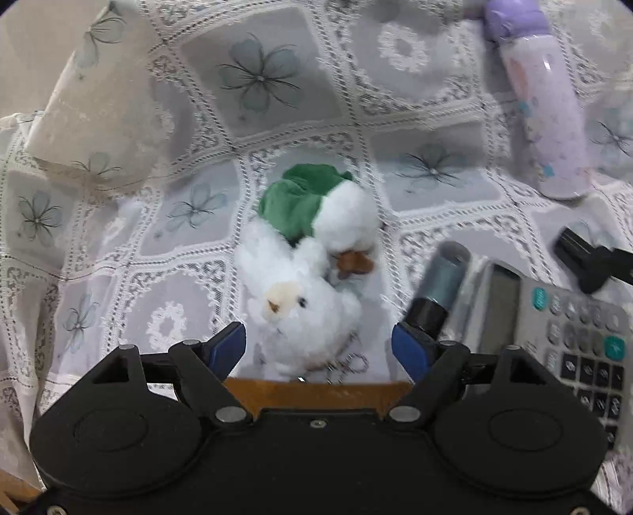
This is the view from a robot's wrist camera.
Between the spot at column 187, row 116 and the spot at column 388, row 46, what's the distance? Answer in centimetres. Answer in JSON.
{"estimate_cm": 18.9}
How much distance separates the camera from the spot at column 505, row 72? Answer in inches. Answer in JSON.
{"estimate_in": 7.5}
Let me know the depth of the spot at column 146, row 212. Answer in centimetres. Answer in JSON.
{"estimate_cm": 29.9}
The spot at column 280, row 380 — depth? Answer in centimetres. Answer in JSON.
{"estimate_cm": 15.9}
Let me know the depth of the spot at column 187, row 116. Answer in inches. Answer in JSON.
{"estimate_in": 9.2}
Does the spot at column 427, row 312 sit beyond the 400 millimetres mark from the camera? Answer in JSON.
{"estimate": false}
